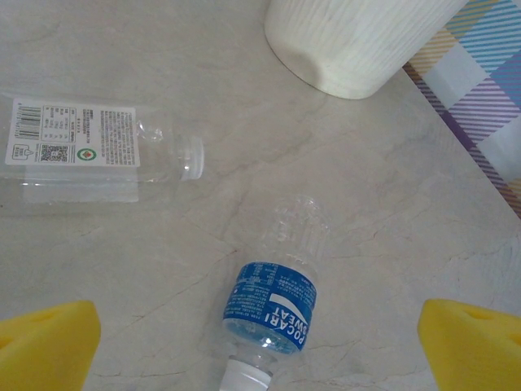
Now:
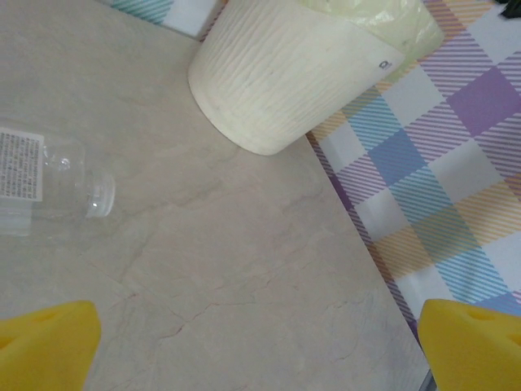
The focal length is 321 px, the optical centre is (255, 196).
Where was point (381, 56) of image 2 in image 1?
out of view
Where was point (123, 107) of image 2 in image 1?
[204, 74]
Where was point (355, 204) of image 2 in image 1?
[477, 142]
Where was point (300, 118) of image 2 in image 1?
[395, 46]
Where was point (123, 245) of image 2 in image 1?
[220, 205]
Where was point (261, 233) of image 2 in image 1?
[362, 183]
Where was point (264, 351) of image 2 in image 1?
[376, 305]
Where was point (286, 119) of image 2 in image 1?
[378, 51]
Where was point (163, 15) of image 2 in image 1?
out of view
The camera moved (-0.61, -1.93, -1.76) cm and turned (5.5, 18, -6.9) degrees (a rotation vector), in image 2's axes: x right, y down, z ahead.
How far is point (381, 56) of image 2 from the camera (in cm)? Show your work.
Same point in image 1: out of view, so can't triangulate
Depth by eye ≈ 39.4 cm
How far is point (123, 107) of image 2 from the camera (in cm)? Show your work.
Same point in image 1: (204, 74)
Lens distortion: small
Without the rotation = (204, 74) rotated by (-5.5, -18, 6.9) degrees = (110, 86)
Parallax in y = 86 - 107 = -21 px
Pixels from centre = 86 - 196 = -110 px
Depth = (focal length * move down - pixels from centre * move ahead) / parallax = (321 * (-1.93) - (-110) * (-1.76)) / (-21) = (-619.53 - 193.6) / (-21) = -813.13 / (-21) = 38.7 cm
